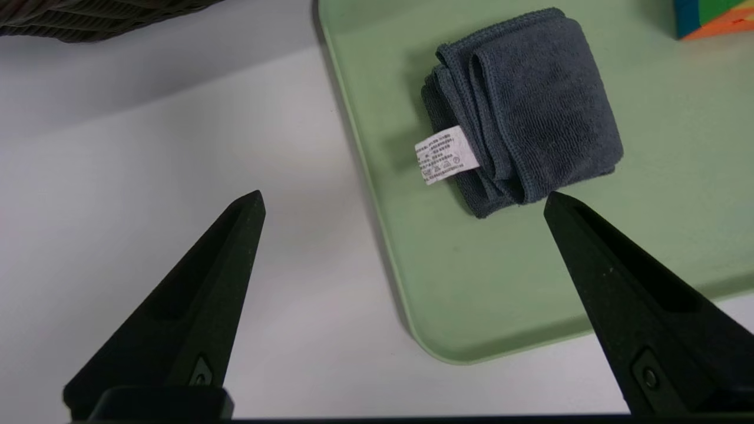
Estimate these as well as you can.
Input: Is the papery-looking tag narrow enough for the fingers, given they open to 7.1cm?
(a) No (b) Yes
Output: (b) Yes
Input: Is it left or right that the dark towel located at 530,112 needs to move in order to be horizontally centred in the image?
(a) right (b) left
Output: (b) left
